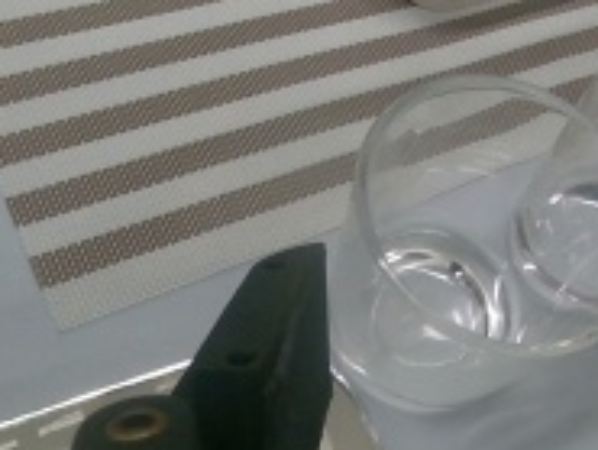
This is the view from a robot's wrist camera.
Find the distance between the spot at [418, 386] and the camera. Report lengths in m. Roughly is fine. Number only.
0.22
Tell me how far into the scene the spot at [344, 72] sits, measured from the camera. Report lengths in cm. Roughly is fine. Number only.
28
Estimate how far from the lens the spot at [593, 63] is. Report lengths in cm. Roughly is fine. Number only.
30
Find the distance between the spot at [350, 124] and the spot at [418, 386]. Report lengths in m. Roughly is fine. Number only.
0.10
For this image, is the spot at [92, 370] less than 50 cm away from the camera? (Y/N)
Y
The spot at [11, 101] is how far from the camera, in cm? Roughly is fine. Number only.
25
